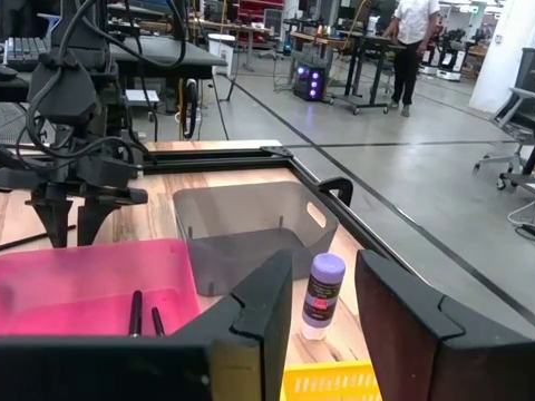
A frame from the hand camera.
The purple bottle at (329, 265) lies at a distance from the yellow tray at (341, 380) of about 10 centimeters.
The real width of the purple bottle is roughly 3 centimeters.
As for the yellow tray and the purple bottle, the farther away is the purple bottle.
